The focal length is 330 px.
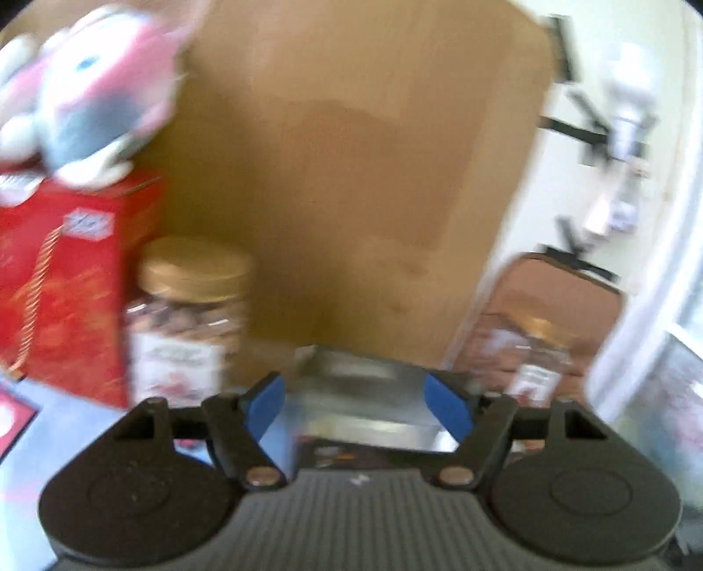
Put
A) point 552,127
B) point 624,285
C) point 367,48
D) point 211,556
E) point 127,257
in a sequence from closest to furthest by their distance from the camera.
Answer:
point 211,556, point 127,257, point 367,48, point 552,127, point 624,285

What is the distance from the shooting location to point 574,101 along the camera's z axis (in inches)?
12.27

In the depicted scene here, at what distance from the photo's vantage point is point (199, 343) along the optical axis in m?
0.214

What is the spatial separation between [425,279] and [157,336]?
29.8 centimetres

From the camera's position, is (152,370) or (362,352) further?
(362,352)

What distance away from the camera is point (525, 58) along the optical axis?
0.273 m

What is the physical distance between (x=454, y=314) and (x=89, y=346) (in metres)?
0.415

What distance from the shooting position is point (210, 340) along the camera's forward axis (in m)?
0.219

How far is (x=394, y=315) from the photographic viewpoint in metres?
0.406

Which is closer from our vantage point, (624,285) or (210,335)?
(210,335)

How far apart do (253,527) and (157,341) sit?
203mm

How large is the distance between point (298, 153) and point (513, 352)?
32.2 cm

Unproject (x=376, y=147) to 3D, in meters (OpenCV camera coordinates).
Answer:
(0.017, -0.157, 0.306)

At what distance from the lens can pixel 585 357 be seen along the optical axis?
0.518 meters

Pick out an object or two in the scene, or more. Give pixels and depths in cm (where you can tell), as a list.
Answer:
- wooden board (352, 176): 31.7 cm
- plush toy (88, 97)
- red gift box (66, 281)
- gold lid (195, 272): 20.4 cm

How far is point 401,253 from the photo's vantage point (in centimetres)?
36.9

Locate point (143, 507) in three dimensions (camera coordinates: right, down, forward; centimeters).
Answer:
(-4.1, 3.9, 4.2)

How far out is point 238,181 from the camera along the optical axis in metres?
0.296
